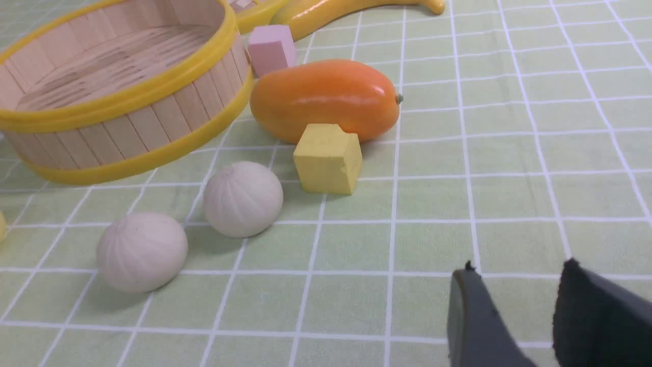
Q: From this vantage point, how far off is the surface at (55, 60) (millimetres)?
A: Looks like 443 mm.
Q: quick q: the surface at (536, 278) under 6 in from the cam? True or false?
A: False
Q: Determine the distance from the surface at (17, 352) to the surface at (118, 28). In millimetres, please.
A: Roughly 332 mm in a straight line.
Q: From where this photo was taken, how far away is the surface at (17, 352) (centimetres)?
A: About 27.0 cm from the camera.
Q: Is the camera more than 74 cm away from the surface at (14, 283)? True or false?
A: False
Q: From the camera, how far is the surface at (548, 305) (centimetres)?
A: Its depth is about 23.4 cm.
